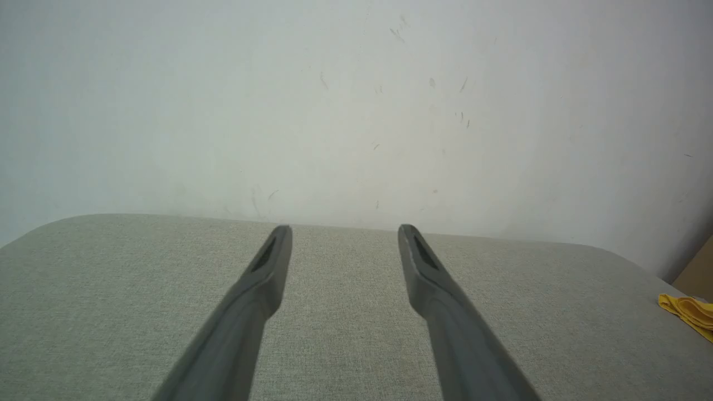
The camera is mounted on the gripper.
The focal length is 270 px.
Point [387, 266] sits 0.35 m from the camera.
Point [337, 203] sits 0.60 m from the camera.
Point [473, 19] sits 0.46 m from the camera.
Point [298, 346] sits 0.23 m from the camera.
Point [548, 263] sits 0.40 m from the camera.
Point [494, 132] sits 0.56 m from the camera.
